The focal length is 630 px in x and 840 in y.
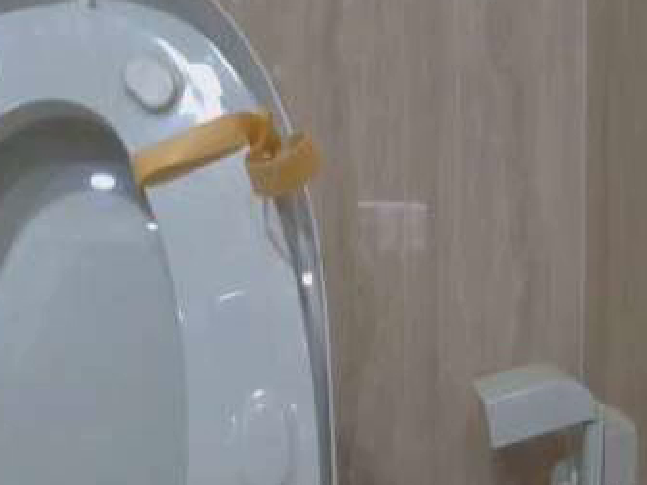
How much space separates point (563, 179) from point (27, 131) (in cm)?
53.9

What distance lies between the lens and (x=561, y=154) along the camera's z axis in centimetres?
71.8

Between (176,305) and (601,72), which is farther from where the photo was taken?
(601,72)

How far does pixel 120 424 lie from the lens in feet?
1.485

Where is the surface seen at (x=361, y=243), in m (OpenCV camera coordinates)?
(0.046, 0.000, 0.720)

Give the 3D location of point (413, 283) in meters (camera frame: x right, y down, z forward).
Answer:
(0.105, 0.035, 0.712)

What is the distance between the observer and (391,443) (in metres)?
0.695

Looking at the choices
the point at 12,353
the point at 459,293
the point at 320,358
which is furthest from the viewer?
the point at 459,293

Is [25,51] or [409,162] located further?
[409,162]

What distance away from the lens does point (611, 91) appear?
2.337 feet

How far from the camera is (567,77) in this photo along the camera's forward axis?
728 millimetres

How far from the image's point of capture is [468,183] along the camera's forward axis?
0.721 m

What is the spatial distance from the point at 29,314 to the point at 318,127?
1.170 feet

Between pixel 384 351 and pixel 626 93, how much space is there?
0.354 m

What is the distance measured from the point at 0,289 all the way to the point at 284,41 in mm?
379

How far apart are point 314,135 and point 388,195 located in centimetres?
9.7

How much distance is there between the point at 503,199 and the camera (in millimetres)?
716

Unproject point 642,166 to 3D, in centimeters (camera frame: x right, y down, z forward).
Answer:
(34.2, -6.5, 62.8)

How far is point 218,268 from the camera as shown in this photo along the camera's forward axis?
1.363 ft

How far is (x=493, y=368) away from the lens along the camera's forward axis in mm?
696

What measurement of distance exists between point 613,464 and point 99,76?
507mm

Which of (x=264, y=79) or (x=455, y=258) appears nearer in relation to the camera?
(x=264, y=79)

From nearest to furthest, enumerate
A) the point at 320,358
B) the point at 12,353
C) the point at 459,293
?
the point at 320,358, the point at 12,353, the point at 459,293
